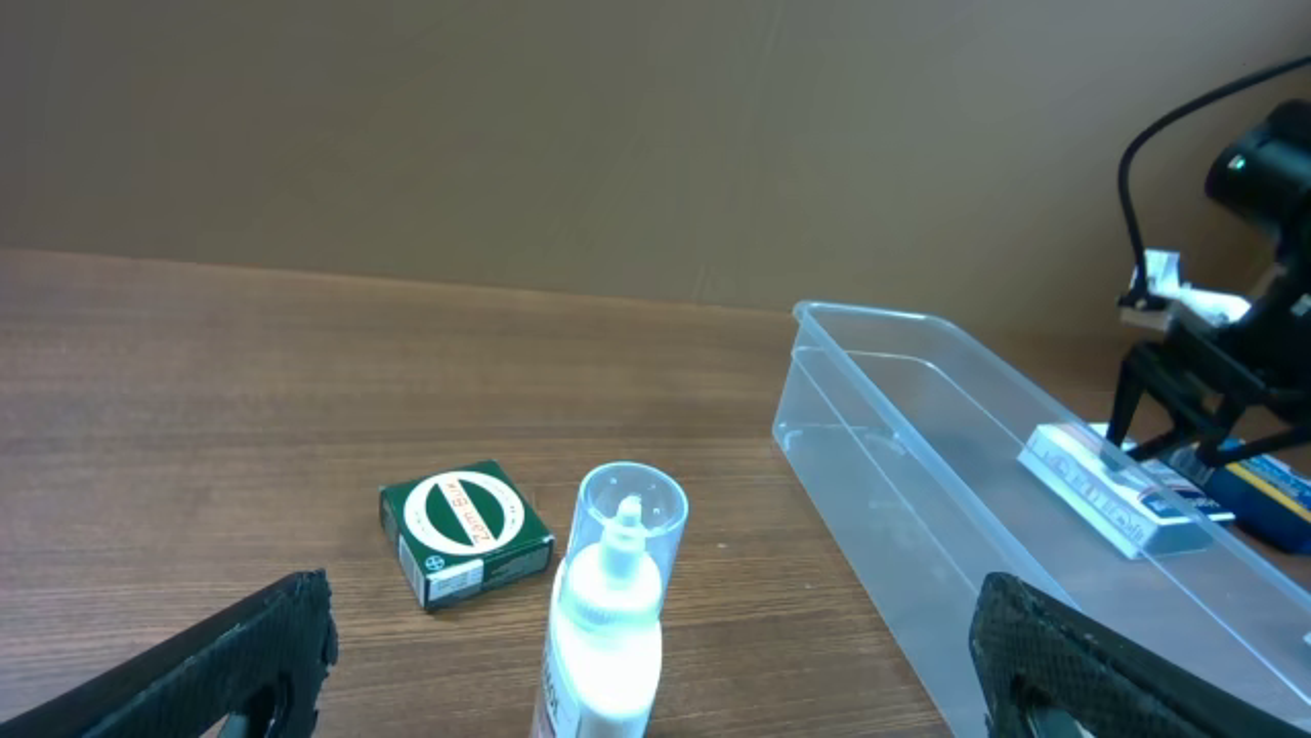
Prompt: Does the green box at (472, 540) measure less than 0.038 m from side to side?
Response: no

